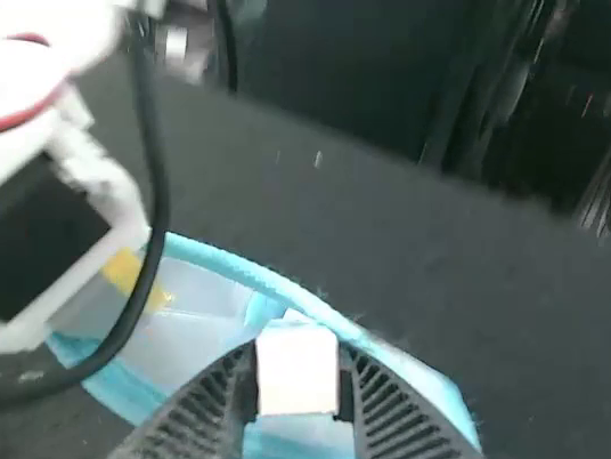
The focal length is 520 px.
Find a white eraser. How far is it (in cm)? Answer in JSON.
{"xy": [296, 384], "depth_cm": 12.0}
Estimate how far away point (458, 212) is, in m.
0.430
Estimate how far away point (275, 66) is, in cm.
78.1
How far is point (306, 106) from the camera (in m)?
0.791
